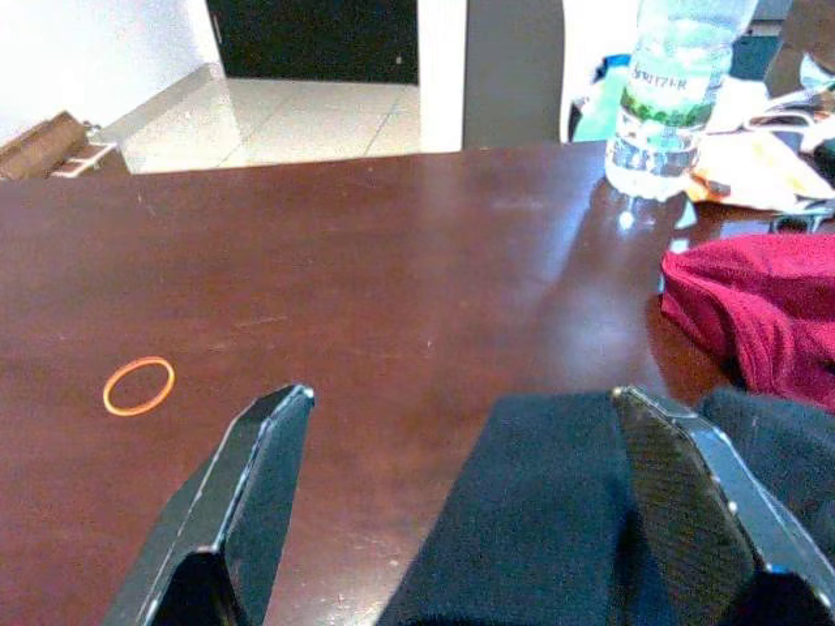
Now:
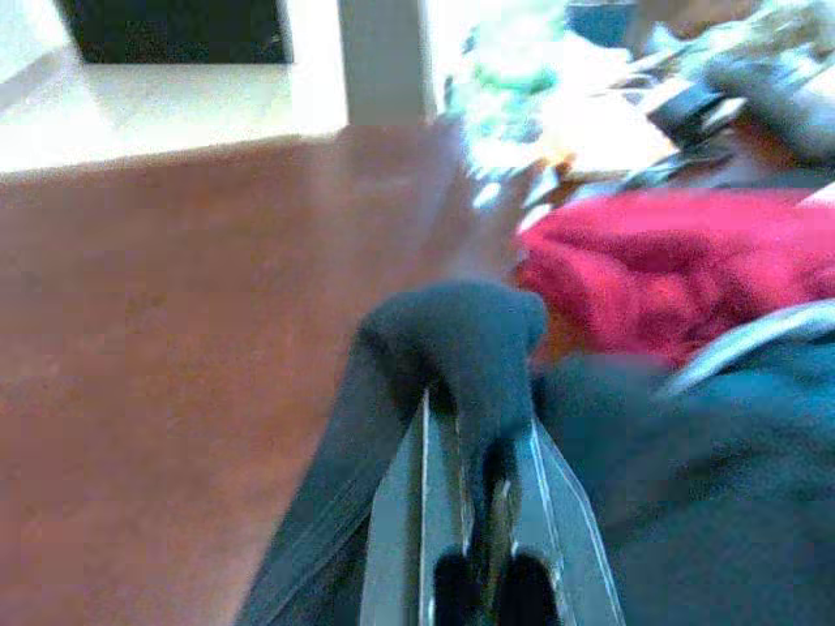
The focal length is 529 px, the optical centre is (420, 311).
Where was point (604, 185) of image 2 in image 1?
[753, 225]
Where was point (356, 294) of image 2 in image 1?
[494, 307]
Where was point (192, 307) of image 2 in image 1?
[342, 303]
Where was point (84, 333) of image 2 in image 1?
[248, 316]
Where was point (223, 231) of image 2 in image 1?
[370, 237]
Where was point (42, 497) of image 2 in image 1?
hidden
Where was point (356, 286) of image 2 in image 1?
[495, 300]
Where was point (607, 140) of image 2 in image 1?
[756, 177]
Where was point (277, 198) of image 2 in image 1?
[419, 211]
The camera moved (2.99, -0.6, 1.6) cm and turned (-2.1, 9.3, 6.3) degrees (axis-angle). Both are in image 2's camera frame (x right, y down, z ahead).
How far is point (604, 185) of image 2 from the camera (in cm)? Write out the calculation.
Same point in image 1: (753, 225)
Lens distortion: small
Without the rotation = (753, 225) rotated by (2.1, -9.3, -6.3) degrees = (634, 184)
Disparity in x = 634 - 604 = 30 px
Pixels from centre = 634 - 420 = 214 px
Depth = (focal length * move right - pixels from centre * move ahead) / disparity = (529 * 2.99 - 214 * 1.6) / 30 = (1581.71 - 342.4) / 30 = 1239.31 / 30 = 41.3 cm
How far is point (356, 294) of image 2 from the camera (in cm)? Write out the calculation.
Same point in image 1: (494, 307)
Lens distortion: small
Without the rotation = (494, 307) rotated by (2.1, -9.3, -6.3) degrees = (406, 284)
Disparity in x = 406 - 356 = 50 px
Pixels from centre = 406 - 420 = -14 px
Depth = (focal length * move right - pixels from centre * move ahead) / disparity = (529 * 2.99 - (-14) * 1.6) / 50 = (1581.71 - (-22.4)) / 50 = 1604.11 / 50 = 32.1 cm
